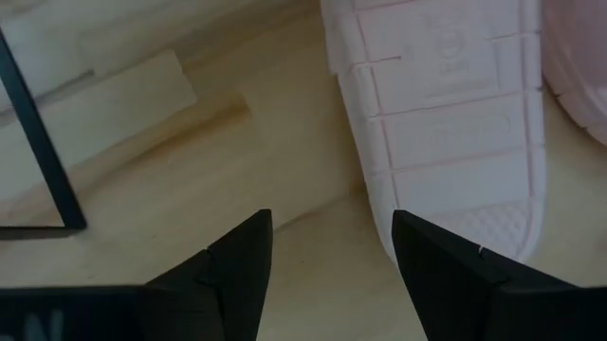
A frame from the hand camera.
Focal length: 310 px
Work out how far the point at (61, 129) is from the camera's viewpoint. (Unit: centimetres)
Roughly 20.3 centimetres from the viewpoint.
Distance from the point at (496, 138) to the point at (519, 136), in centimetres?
My estimate is 1.0 centimetres.
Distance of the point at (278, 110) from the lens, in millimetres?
About 207 millimetres.
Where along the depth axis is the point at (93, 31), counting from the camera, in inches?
Roughly 8.5 inches from the viewpoint.
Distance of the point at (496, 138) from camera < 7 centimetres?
No
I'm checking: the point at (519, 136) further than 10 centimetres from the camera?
Yes
